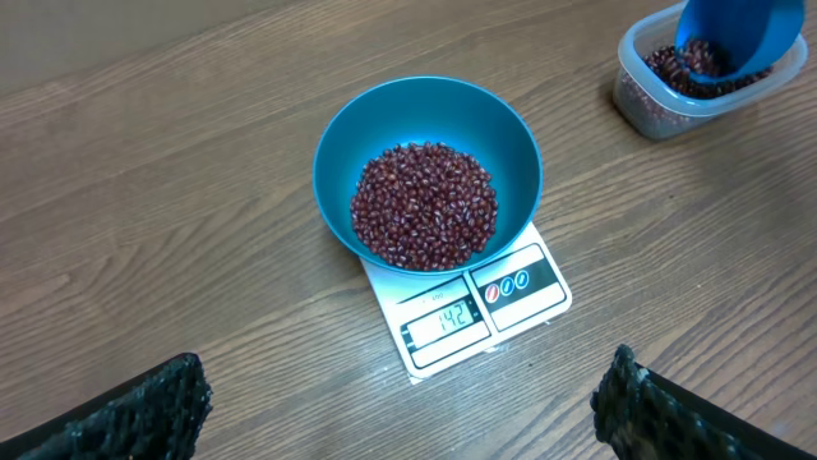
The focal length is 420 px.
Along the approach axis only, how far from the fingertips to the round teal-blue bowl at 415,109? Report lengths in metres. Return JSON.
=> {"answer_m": 0.296}
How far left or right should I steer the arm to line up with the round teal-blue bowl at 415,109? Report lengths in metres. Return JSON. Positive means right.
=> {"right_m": 0.005}
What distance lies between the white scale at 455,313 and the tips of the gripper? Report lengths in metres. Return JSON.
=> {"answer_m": 0.254}
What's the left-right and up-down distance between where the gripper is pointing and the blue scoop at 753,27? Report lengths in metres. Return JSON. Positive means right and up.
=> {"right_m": 0.286, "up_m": 0.074}
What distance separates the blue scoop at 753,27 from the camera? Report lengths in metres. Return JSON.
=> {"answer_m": 0.342}
